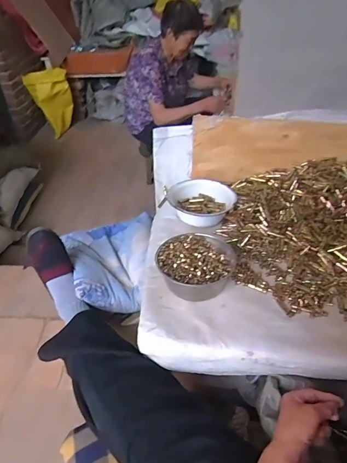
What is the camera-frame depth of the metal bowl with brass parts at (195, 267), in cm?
71.2
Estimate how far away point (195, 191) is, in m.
0.893
